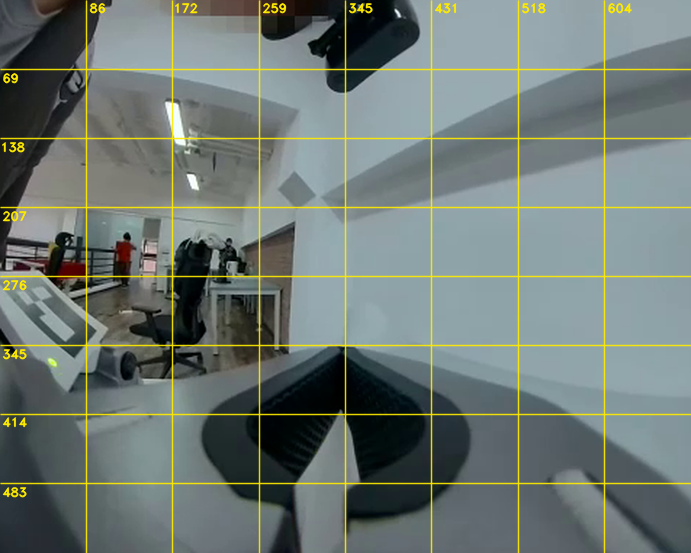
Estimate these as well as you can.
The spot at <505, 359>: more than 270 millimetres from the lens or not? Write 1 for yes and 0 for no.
1

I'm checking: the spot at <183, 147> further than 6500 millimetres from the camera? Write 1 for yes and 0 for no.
0

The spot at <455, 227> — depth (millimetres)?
700 millimetres

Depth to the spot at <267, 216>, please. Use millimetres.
2987 millimetres

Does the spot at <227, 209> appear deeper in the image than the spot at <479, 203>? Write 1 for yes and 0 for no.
1

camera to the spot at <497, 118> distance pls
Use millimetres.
432 millimetres

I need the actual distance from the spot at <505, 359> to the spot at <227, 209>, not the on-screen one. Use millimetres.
7233 millimetres

